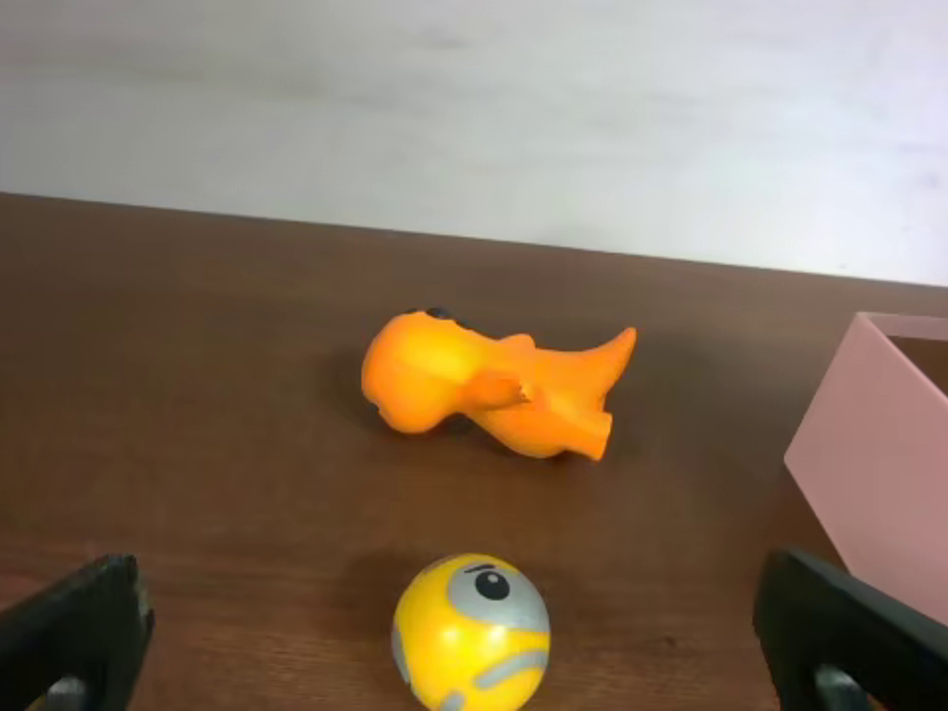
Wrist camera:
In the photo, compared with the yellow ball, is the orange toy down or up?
Up
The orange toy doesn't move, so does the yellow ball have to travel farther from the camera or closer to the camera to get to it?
Farther
